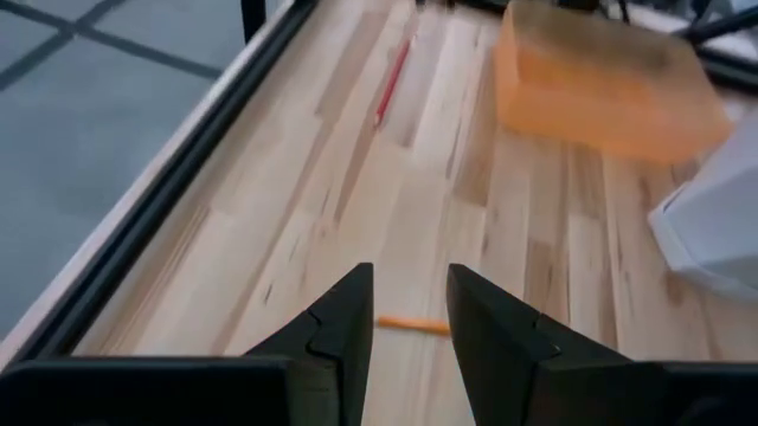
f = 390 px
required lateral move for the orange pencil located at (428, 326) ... Right
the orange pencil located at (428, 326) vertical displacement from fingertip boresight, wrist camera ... Down 13.6 centimetres
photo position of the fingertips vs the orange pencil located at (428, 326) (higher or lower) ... Higher
